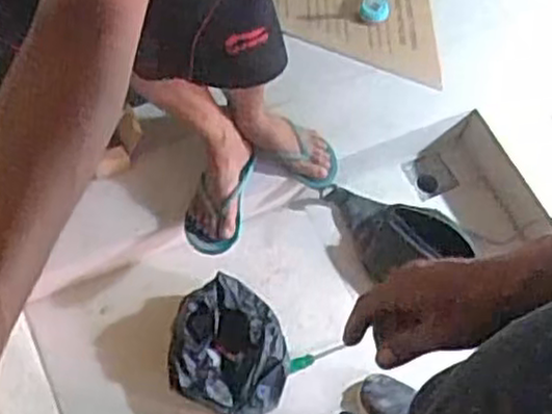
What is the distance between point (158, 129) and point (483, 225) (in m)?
0.740

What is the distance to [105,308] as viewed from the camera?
147.1 centimetres

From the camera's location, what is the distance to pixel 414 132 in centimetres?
161.7

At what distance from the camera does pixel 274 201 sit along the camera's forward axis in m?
1.534

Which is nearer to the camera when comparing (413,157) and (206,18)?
(206,18)

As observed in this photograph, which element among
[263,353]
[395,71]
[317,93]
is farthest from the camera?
[395,71]

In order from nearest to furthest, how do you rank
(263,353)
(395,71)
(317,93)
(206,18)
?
(206,18) → (263,353) → (317,93) → (395,71)

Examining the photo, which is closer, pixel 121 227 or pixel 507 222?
pixel 121 227

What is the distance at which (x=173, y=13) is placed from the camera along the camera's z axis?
943mm

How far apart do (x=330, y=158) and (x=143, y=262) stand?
42.9 centimetres

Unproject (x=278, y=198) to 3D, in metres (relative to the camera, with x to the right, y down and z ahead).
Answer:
(0.004, -0.018, 1.540)

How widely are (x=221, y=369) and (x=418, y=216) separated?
510mm

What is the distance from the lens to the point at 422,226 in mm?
1540

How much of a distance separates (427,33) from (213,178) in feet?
2.027

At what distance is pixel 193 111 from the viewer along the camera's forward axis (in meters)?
1.334

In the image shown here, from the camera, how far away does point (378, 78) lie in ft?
5.455

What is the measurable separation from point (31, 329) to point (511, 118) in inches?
45.89

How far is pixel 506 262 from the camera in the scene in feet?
1.822

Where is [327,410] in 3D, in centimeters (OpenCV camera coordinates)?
(9.7, 37.8, 138.6)

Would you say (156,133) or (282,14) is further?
(282,14)

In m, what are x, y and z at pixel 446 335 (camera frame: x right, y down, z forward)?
(0.131, 0.099, 0.574)

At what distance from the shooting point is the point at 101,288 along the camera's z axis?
4.862 ft

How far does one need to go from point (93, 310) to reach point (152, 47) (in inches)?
25.94
